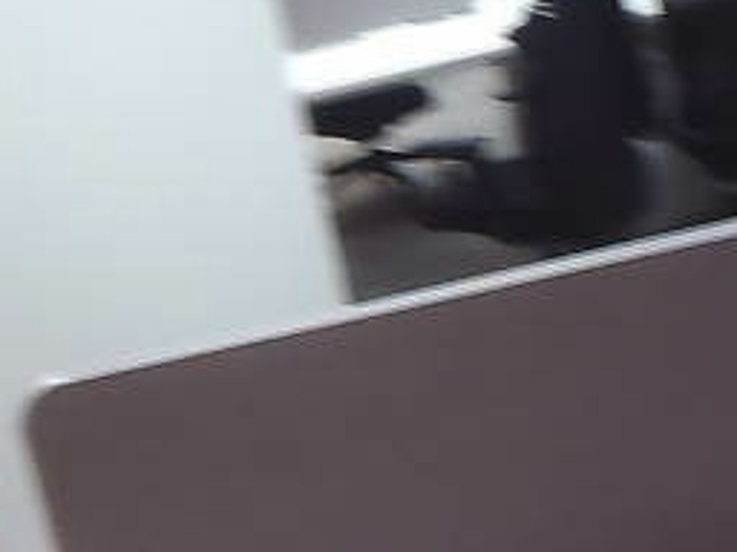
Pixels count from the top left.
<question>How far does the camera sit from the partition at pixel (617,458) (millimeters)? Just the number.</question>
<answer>976</answer>
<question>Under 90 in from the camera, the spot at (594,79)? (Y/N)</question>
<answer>N.</answer>
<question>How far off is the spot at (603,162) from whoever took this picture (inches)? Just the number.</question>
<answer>128.9</answer>
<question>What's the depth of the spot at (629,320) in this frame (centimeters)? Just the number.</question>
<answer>94.5</answer>
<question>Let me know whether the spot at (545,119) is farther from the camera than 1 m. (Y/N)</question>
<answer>Y.</answer>
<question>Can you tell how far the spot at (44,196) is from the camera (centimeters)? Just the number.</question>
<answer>223.2</answer>
